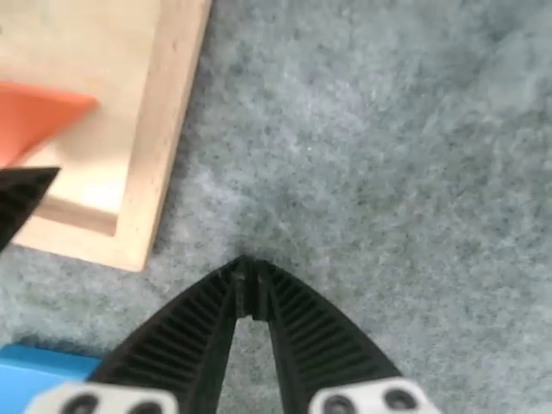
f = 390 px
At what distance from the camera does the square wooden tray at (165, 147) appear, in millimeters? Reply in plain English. In this image, the depth of the square wooden tray at (165, 147) is roughly 99 mm.
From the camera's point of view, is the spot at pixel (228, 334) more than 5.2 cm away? yes
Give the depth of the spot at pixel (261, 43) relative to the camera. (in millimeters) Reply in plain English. The estimated depth of the spot at pixel (261, 43) from the camera is 99 mm.
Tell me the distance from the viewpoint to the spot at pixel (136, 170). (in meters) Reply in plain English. From the lens, the spot at pixel (136, 170) is about 0.101 m away.
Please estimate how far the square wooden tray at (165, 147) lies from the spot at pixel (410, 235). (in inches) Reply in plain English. The square wooden tray at (165, 147) and the spot at pixel (410, 235) are 2.9 in apart.
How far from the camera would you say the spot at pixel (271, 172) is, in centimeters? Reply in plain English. Measured from the camera, the spot at pixel (271, 172) is 10.9 cm away.
